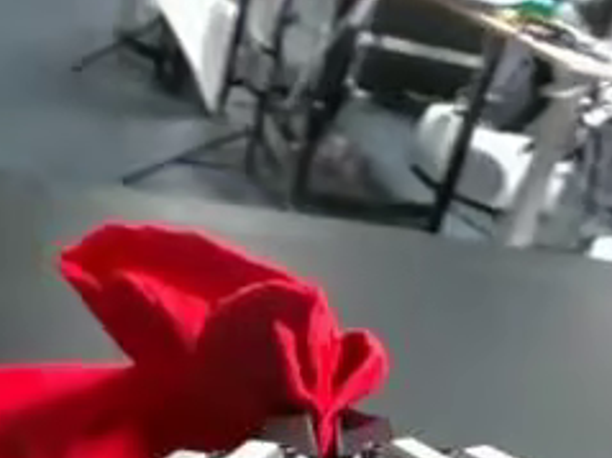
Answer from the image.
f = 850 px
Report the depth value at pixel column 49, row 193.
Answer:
Pixel column 49, row 193 has a depth from the camera of 1.9 feet.
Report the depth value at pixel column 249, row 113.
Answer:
Pixel column 249, row 113 has a depth from the camera of 11.1 feet.
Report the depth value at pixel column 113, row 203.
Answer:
Pixel column 113, row 203 has a depth from the camera of 2.0 feet.
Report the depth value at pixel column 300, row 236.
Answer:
Pixel column 300, row 236 has a depth from the camera of 2.1 feet.
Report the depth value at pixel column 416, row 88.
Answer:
Pixel column 416, row 88 has a depth from the camera of 13.4 feet.
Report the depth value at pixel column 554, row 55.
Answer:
Pixel column 554, row 55 has a depth from the camera of 5.4 feet.
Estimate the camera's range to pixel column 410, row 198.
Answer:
The distance from the camera to pixel column 410, row 198 comes out to 9.9 feet.
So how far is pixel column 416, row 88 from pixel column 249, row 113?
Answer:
The Euclidean distance from pixel column 416, row 88 to pixel column 249, row 113 measures 3.5 feet.
